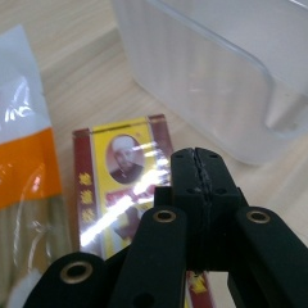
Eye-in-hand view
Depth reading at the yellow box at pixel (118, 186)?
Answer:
154mm, roughly.
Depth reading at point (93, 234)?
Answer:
144mm, roughly.
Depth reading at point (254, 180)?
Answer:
177mm, roughly.
